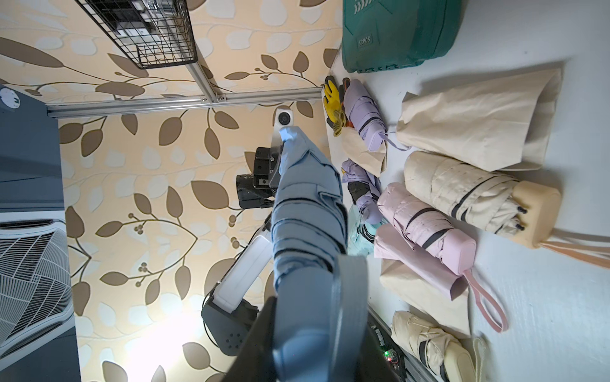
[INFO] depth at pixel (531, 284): 207 mm.
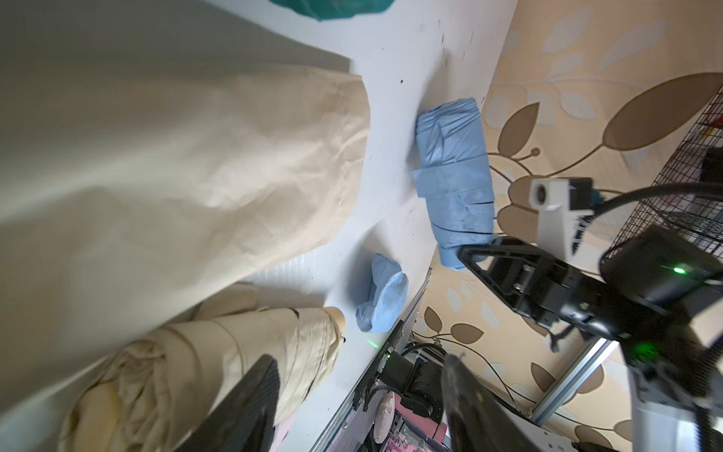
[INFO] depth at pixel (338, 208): 130 mm.
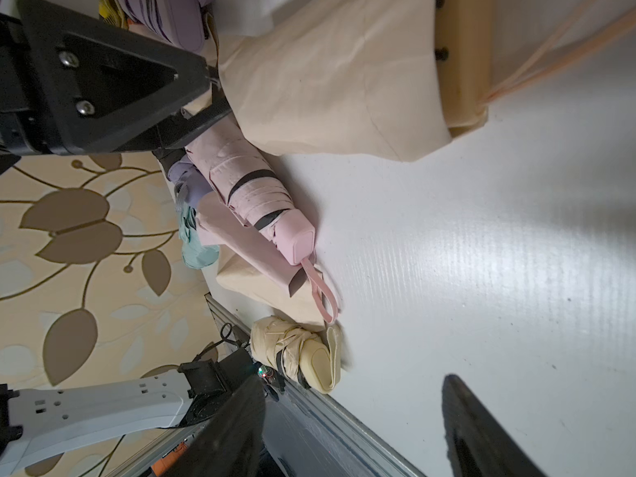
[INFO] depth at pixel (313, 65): 123 mm.
